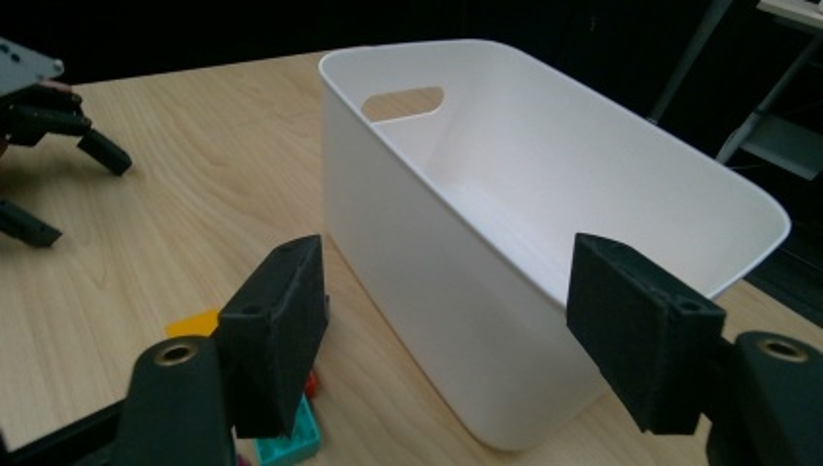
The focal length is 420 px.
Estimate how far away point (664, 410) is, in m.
0.068
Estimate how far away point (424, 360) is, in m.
0.269
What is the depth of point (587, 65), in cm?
164.9
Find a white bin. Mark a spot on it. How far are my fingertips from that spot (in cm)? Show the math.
Where the fingertips would meet: pixel (444, 257), depth ≈ 11.2 cm
White bin: pixel (470, 183), depth ≈ 42.3 cm
Ahead = object depth - fingertip depth = 42.3 - 11.2 = 31.1 cm
Right of the fingertips ≈ 5.1 cm
Down from the fingertips ≈ -5.6 cm
Total distance = √(ahead² + right² + down²) = √(31.1² + 5.1² + (-5.6)²) = 32.0 cm
